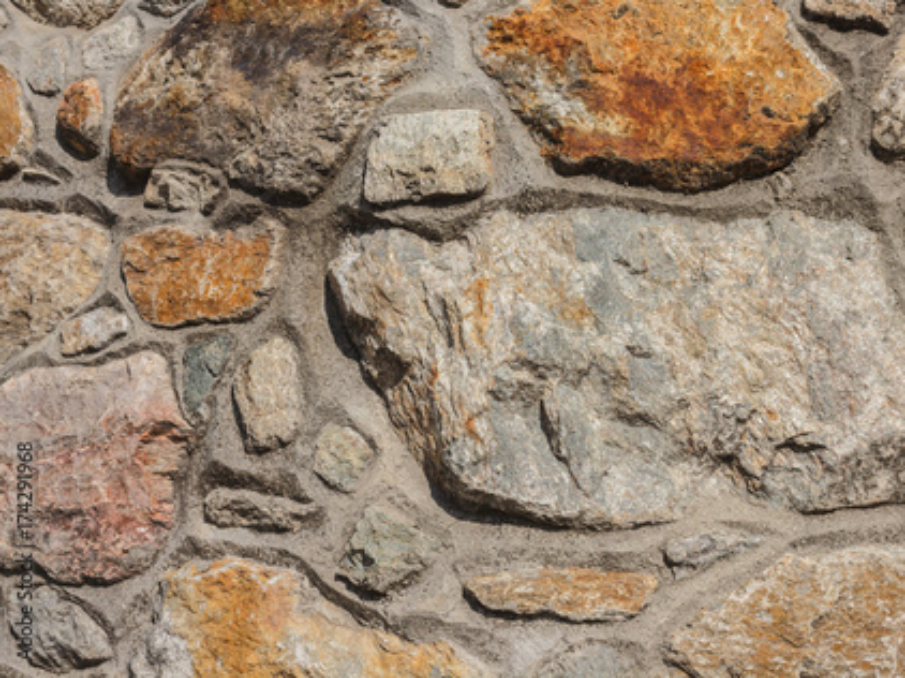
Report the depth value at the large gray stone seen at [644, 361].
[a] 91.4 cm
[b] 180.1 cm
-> [a] 91.4 cm
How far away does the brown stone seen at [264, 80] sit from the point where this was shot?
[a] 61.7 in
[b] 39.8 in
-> [b] 39.8 in
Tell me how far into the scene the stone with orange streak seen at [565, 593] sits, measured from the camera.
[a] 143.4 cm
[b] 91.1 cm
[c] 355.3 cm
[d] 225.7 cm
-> [b] 91.1 cm
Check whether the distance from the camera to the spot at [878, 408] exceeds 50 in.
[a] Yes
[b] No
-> [b] No
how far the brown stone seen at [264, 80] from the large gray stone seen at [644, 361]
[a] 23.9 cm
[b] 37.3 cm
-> [b] 37.3 cm
